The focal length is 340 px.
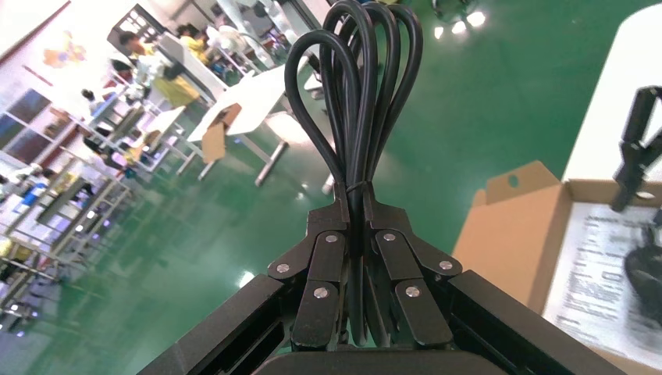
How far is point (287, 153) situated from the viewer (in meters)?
2.792

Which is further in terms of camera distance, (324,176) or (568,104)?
(324,176)

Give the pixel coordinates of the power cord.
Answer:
(356,86)

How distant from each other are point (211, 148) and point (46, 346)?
299.2cm

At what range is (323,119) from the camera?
276.8 cm

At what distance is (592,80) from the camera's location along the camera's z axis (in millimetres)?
1532

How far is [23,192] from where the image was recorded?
4.402 m

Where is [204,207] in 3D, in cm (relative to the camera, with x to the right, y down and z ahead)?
(-117.8, 14.5, 312.9)

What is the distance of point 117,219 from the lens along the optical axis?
438.5 cm

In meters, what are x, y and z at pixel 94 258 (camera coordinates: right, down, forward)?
(-2.801, 0.786, 3.978)

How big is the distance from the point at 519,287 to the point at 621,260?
13.2 centimetres

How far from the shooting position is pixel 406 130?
6.776 feet

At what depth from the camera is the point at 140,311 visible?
2.670 metres

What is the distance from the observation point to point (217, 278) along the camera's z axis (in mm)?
2343

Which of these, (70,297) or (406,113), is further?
(70,297)

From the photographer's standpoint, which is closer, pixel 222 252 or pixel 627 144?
pixel 627 144

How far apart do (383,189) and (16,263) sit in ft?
16.228

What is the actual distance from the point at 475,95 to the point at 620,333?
67.61 inches
